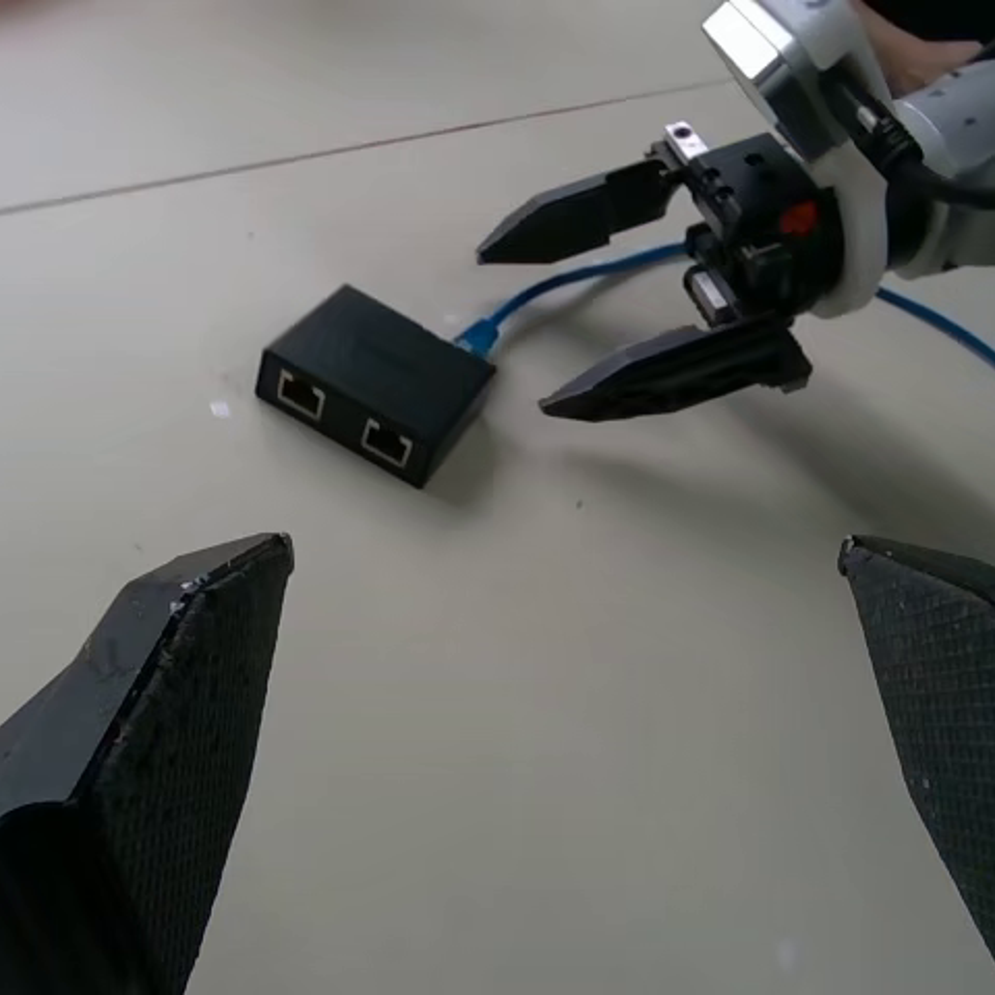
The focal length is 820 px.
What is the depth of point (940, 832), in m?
0.079
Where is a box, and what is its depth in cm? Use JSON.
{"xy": [376, 384], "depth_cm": 22.3}
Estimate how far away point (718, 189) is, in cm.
24.8
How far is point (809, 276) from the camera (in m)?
0.248
